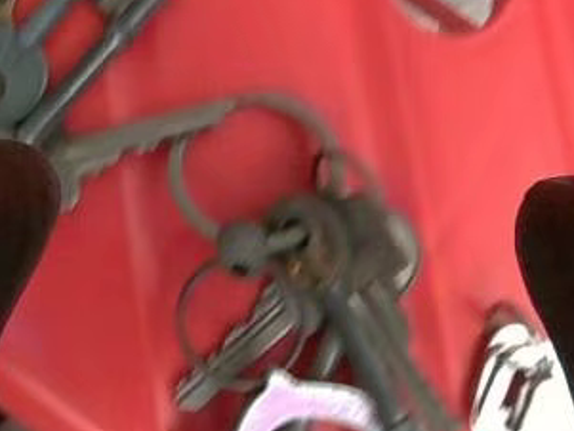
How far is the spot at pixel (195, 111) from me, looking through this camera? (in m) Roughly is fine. The depth is 0.14 m.
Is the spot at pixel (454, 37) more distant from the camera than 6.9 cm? yes
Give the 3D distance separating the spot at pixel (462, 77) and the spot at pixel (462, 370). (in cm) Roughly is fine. Somewhere around 6 cm.
